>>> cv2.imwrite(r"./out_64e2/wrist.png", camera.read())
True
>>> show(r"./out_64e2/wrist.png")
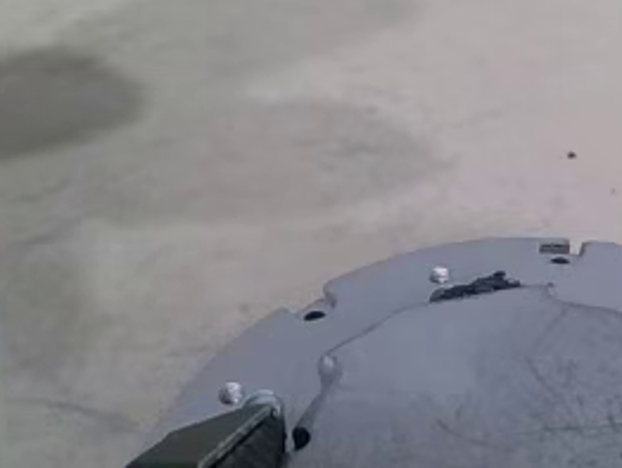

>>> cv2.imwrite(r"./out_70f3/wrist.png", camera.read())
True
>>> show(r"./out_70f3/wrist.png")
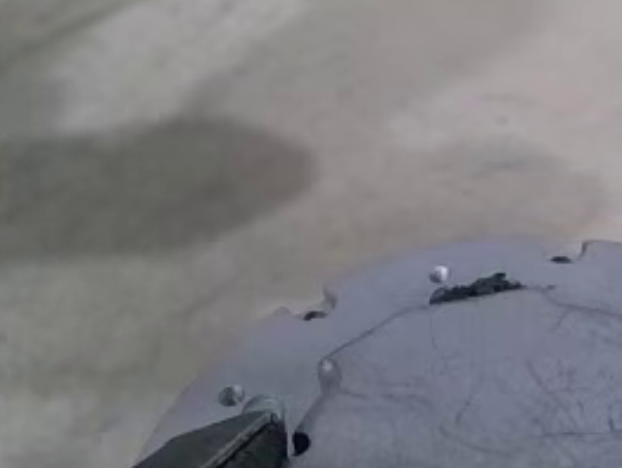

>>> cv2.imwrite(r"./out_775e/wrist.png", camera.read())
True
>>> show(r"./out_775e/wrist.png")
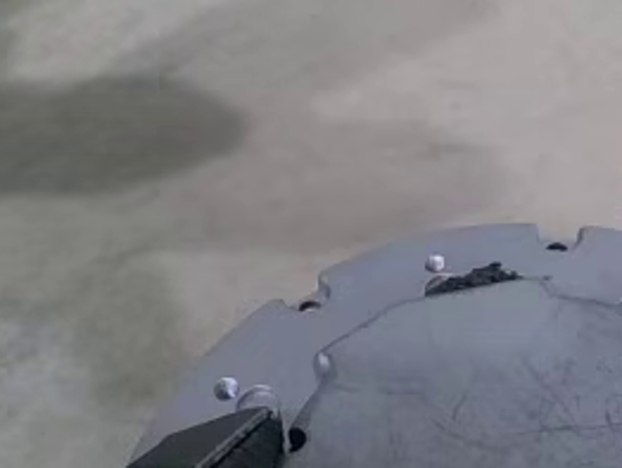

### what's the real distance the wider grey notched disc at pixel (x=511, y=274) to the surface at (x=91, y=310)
About 8.0 cm apart.

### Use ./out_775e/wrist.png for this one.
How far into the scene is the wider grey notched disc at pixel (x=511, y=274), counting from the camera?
Roughly 11.7 cm from the viewpoint.

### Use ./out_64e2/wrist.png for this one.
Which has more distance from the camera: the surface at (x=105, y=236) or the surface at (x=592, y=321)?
It would be the surface at (x=105, y=236).

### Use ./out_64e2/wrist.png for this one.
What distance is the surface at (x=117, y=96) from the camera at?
About 21.8 cm.

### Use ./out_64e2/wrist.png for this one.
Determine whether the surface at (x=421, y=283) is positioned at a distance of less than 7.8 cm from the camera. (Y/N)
N

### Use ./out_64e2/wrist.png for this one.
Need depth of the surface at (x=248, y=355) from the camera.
Somewhere near 11.8 cm.

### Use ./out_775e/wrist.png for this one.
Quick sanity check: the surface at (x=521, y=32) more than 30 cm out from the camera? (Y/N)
N

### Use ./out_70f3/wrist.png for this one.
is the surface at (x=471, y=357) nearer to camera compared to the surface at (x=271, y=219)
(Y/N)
Y

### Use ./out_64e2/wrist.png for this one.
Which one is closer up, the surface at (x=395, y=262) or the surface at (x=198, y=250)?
the surface at (x=395, y=262)

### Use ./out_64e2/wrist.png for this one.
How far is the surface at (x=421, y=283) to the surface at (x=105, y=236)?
I'd say 7.6 cm.

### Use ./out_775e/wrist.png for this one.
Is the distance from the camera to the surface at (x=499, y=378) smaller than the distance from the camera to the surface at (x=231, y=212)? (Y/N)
Y

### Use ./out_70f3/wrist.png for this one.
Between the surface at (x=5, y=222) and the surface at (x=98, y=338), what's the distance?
~4.4 cm

